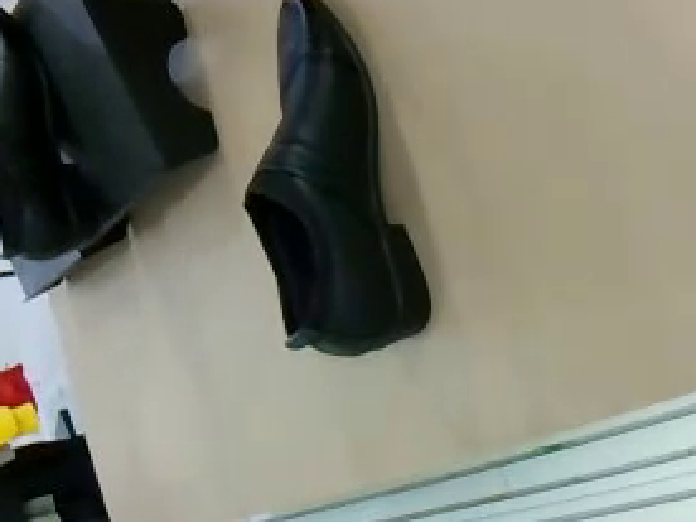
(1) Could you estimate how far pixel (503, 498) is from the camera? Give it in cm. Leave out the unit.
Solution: 78.8
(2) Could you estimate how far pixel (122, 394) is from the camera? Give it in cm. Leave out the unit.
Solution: 107.4
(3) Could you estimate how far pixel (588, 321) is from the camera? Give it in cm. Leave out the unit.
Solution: 52.7
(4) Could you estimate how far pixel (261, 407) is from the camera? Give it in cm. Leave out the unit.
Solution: 82.6
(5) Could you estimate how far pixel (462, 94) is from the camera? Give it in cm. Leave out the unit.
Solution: 58.7
